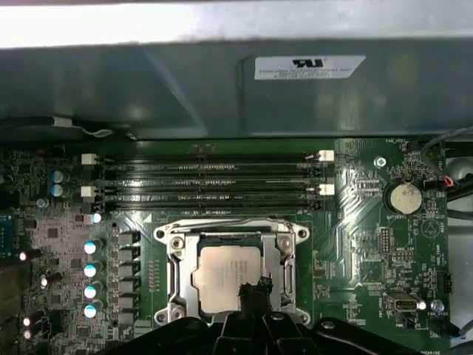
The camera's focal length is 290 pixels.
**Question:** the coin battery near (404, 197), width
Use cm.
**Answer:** 2.3 centimeters

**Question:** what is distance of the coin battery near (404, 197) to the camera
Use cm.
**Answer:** 18.8 centimeters

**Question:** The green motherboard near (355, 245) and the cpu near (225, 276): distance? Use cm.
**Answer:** 8.8 centimeters

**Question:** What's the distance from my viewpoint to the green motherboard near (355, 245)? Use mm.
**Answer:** 194 millimeters

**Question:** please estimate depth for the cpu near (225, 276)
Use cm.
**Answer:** 18.8 centimeters

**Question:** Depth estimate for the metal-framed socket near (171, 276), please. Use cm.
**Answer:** 19.2 centimeters

